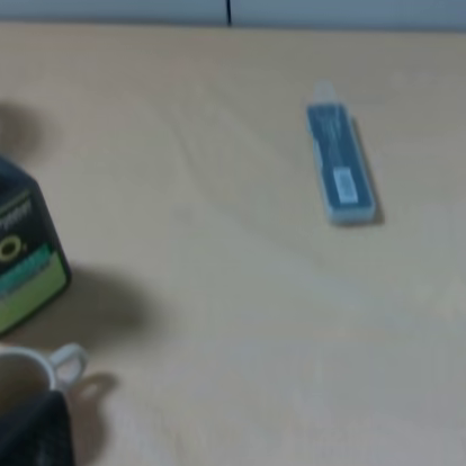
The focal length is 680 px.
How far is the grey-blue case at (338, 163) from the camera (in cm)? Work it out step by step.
Actual size ≈ 3.5 cm
Edges: (319, 169), (361, 156)
Size in the image = √((361 - 319)² + (169 - 156)²) = 44 px
Distance = focal length · actual size / size in the image = 680 · 3.5 / 44 = 54.1 cm
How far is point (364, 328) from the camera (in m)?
0.442
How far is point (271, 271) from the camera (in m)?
0.467
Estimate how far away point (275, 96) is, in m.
0.587
